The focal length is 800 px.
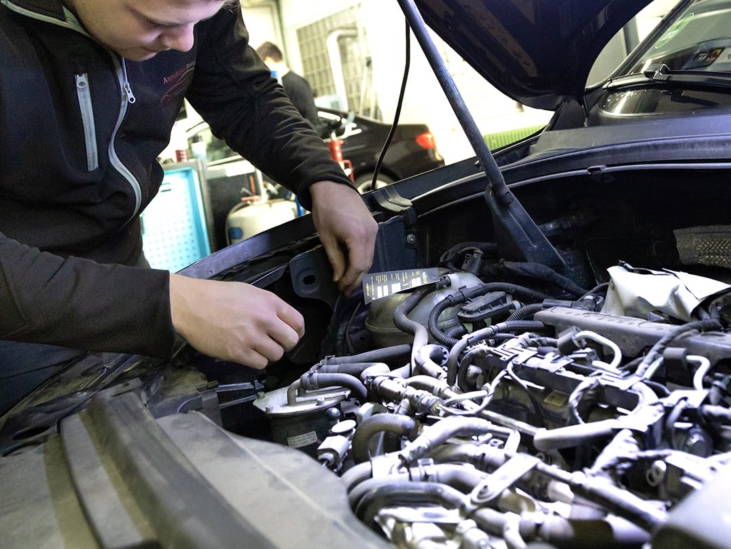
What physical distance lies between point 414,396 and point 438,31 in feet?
2.93

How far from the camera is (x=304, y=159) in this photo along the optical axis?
6.04 ft

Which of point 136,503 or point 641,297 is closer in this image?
point 136,503

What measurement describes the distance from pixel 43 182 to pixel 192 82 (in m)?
0.52

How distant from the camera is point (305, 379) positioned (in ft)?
4.32

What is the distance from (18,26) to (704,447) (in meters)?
1.31

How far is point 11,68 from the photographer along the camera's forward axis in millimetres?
1430

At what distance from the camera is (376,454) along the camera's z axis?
3.77ft

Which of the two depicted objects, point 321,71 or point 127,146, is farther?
point 321,71

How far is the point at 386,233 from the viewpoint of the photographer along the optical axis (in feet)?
5.76

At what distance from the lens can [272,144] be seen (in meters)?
1.93

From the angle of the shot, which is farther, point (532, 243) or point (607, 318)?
point (532, 243)

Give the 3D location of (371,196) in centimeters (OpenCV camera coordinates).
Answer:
(2, -18, 188)

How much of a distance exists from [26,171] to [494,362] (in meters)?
0.95

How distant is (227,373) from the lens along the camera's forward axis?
1508 millimetres

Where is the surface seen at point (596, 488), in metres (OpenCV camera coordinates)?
(0.24, 0.22, 0.81)

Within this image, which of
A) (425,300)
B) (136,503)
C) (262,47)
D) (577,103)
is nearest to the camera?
(136,503)

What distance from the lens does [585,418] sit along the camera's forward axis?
103 centimetres

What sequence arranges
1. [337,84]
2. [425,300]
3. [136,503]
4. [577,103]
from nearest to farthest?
[136,503] → [425,300] → [577,103] → [337,84]

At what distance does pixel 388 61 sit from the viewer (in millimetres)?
8808

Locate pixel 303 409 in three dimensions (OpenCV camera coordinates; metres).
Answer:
(-0.09, 0.21, 1.25)

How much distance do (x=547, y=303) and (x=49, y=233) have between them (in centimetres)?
98

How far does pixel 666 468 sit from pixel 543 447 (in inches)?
6.6
